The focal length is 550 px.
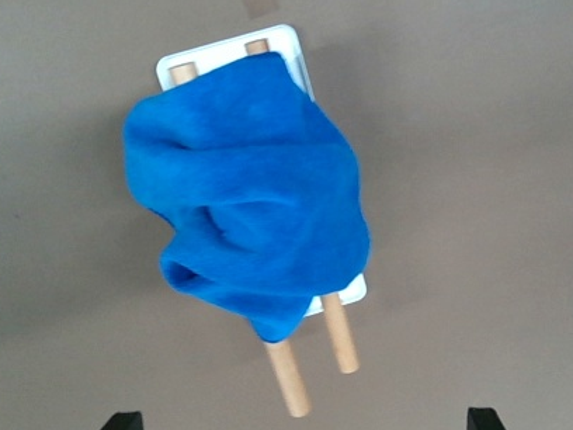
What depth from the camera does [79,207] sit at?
1.457 ft

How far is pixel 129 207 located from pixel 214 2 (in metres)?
0.171

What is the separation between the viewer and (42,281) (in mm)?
463

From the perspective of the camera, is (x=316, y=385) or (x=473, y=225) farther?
(x=316, y=385)

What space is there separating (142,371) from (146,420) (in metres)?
0.054

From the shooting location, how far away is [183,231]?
1.026 feet

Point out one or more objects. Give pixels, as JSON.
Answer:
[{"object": "rack", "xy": [231, 49]}]

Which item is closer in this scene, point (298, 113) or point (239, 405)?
point (298, 113)

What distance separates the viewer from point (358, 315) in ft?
1.624

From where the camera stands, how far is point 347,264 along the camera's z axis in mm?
355

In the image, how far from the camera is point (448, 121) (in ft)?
1.443

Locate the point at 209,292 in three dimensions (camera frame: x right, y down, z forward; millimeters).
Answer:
(-43, 44, 315)

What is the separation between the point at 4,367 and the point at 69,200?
16.4 cm

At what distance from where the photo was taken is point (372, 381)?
20.52 inches

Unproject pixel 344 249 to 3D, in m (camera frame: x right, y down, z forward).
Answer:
(0.038, 0.022, 0.353)

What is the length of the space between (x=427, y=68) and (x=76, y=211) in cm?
30.0

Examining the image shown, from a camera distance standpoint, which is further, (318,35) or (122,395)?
(122,395)

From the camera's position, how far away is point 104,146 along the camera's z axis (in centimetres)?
43.0
